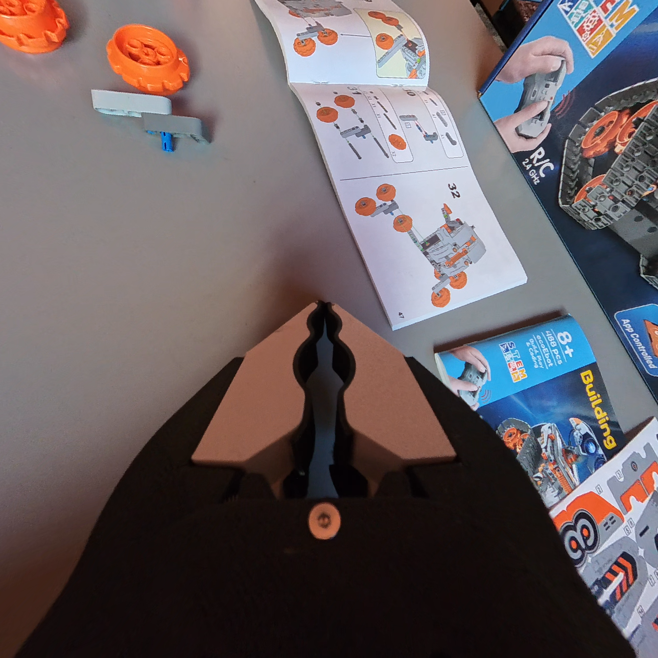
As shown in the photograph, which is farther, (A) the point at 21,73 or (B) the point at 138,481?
(A) the point at 21,73

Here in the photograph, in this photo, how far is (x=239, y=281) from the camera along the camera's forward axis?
146mm

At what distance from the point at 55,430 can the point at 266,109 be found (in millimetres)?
209

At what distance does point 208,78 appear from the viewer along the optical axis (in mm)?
175

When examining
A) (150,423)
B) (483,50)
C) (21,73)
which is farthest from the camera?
(483,50)

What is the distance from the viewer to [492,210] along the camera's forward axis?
0.217m

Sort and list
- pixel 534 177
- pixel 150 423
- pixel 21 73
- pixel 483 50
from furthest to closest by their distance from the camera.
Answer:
pixel 483 50 > pixel 534 177 > pixel 21 73 > pixel 150 423

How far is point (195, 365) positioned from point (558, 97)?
30.6 cm

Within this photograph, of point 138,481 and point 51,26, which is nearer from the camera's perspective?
point 138,481

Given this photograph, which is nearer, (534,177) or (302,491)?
(302,491)

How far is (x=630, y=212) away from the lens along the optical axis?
0.189 m

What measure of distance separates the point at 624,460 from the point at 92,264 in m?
0.332

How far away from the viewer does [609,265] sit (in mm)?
208

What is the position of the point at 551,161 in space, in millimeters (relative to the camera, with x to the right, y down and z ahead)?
(177, -133, 219)

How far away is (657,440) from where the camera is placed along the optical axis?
0.649 ft

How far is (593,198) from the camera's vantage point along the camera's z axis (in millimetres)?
203

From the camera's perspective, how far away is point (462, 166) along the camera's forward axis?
0.218m

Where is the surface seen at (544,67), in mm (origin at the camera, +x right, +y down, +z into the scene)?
(159, -194, 205)

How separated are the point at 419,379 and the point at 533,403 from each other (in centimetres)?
13.6

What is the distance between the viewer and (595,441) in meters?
0.180

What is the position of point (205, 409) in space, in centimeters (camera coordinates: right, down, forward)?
(-3.5, 2.2, 7.7)

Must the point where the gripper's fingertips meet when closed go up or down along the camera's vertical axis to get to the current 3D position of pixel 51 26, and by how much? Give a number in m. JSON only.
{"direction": "up", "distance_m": 0.145}

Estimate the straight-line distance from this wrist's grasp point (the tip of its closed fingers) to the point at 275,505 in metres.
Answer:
0.111

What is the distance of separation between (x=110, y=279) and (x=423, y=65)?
0.280m

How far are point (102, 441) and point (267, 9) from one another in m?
0.280

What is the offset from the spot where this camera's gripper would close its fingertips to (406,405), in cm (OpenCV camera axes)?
(2.3, 3.5, -7.5)

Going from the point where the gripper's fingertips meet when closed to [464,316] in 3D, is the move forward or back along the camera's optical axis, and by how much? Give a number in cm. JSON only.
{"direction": "forward", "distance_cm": 2.9}
